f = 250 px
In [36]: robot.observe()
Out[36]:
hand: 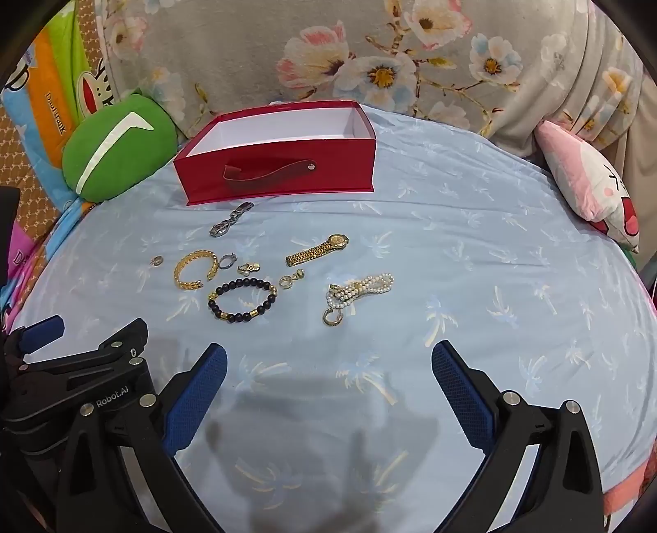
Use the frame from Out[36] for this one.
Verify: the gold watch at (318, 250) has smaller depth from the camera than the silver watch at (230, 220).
yes
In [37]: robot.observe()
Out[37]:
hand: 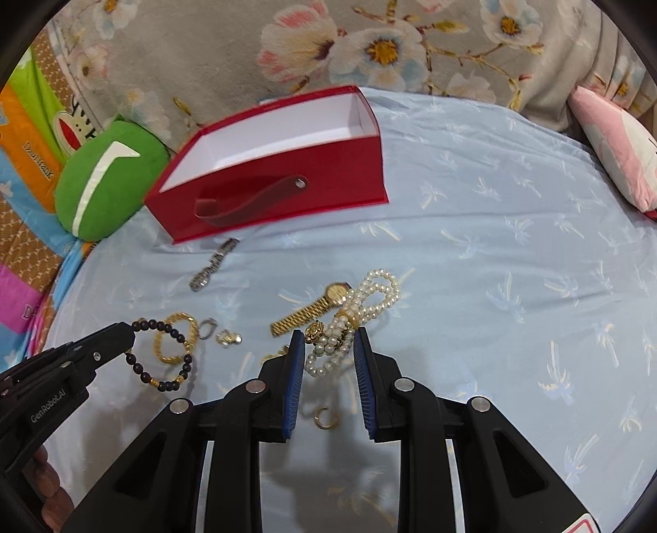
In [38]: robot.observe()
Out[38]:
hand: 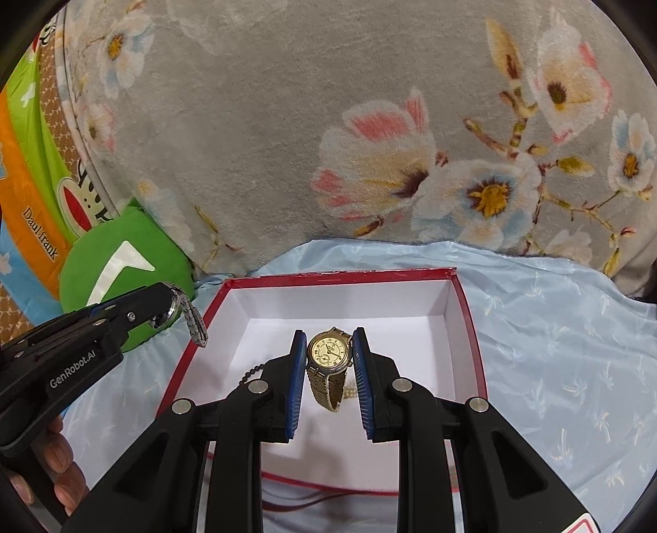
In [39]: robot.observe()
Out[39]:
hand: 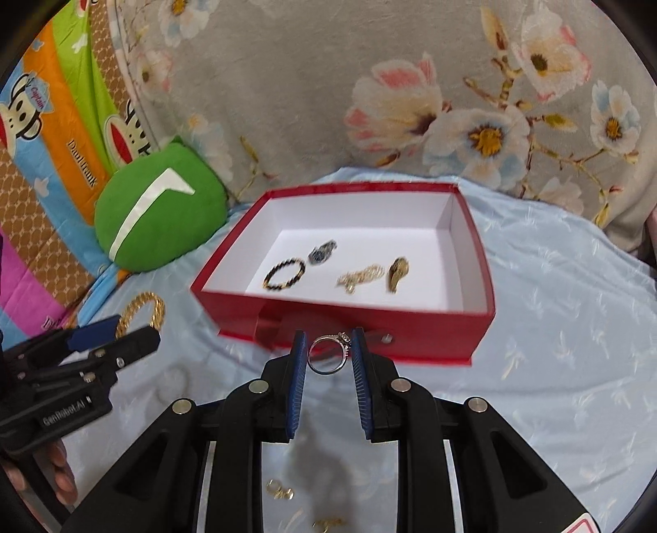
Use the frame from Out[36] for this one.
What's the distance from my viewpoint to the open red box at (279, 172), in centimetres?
That's 34.2cm.
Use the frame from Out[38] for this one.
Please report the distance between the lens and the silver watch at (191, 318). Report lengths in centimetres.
That's 16.3cm.
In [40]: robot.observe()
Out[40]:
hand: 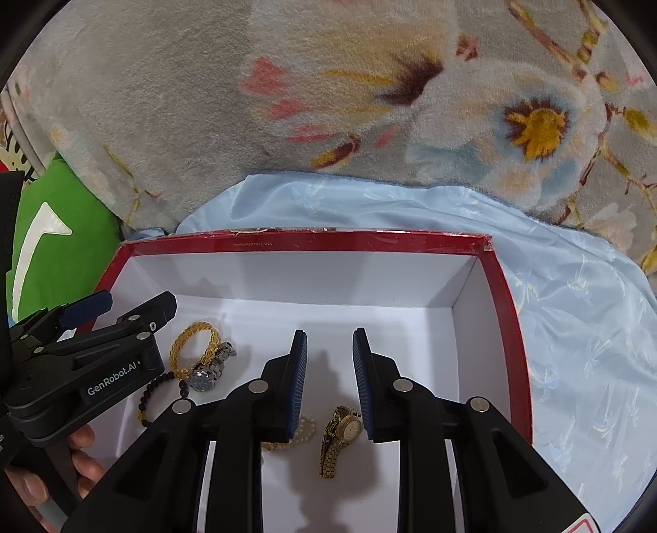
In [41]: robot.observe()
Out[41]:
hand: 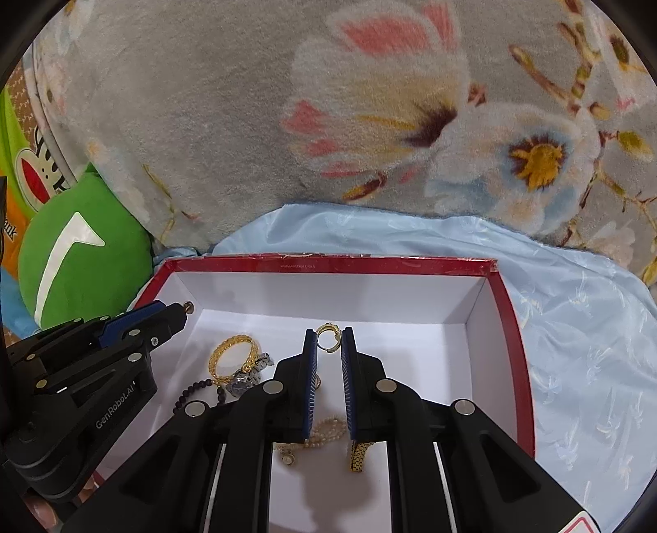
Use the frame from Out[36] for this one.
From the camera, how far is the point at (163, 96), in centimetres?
Roughly 46.0cm from the viewpoint.
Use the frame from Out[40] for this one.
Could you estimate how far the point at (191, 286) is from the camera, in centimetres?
It's 23.8cm away.
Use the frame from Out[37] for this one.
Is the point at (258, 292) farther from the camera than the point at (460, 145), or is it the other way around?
The point at (460, 145), I'd say.
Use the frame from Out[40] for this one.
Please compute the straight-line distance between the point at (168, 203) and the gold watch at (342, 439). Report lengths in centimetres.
roughly 35.5cm
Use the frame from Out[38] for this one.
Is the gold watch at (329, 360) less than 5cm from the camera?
no
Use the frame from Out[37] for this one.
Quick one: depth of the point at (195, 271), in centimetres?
Estimated at 28.6cm.
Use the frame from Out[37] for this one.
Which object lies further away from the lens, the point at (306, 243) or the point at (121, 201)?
The point at (121, 201) is farther.
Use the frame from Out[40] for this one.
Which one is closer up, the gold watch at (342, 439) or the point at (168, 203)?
Pretty sure it's the gold watch at (342, 439).
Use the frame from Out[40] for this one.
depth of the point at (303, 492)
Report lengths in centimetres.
It's about 13.5cm away.
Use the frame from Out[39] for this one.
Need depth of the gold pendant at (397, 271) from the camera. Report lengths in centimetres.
It's about 34.6cm away.
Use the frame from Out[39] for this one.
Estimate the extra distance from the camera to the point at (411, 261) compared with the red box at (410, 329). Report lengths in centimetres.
Roughly 15.1cm farther from the camera.
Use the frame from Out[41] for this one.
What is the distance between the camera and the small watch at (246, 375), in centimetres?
It's roughly 21.9cm from the lens.
